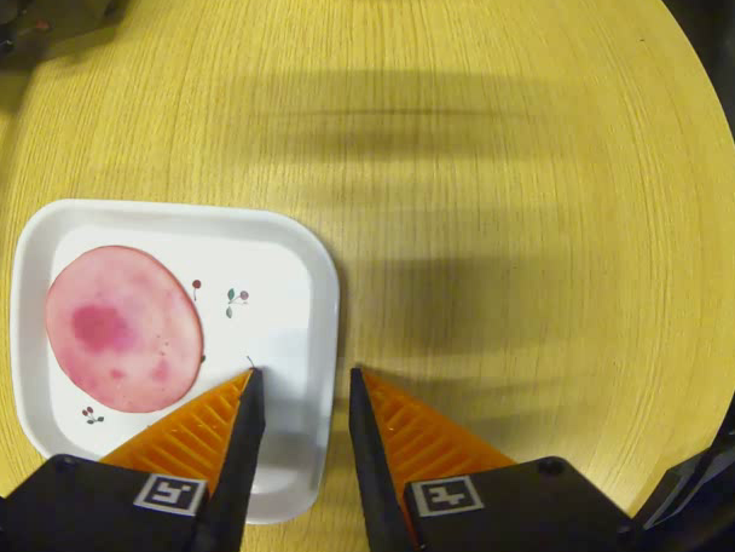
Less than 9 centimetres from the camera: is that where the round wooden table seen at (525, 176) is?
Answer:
No
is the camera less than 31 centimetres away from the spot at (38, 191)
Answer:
Yes
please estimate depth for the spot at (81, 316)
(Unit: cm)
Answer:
13.7 centimetres
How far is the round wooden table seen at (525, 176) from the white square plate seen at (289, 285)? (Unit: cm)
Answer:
10.6 centimetres
